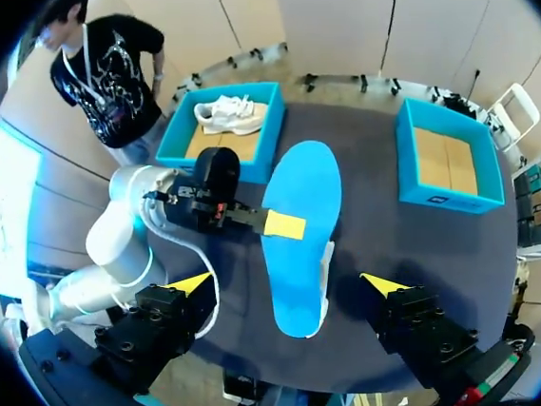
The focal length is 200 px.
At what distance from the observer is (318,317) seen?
21.4 cm

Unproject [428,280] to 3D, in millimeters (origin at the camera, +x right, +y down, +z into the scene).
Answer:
(461, 234, 423)

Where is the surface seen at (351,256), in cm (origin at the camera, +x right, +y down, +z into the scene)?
(22.1, 14.8, 50.7)

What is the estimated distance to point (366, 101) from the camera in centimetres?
147.1

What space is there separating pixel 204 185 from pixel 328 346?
542 millimetres

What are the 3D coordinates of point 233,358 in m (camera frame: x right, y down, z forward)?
(-0.133, 0.504, 0.499)

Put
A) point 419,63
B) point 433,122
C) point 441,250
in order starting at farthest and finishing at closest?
point 419,63 → point 433,122 → point 441,250

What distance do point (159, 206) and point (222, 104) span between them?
0.49m

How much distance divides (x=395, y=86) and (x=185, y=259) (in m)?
2.11

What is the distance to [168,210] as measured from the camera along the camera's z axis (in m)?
0.24

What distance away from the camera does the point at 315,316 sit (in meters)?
0.21

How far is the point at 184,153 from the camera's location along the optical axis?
727 millimetres

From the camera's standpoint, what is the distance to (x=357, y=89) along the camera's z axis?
151.6 centimetres

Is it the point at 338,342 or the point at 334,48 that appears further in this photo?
the point at 334,48

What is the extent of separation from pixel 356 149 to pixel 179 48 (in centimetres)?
226.4

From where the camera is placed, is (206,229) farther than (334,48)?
No

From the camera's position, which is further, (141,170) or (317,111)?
(317,111)

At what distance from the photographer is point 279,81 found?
5.682ft

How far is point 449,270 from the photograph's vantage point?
0.41 meters

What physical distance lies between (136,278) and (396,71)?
2.12m

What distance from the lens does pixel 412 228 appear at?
47.8 centimetres

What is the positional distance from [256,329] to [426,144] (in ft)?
2.72

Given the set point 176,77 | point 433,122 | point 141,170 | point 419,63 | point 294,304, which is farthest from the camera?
point 176,77
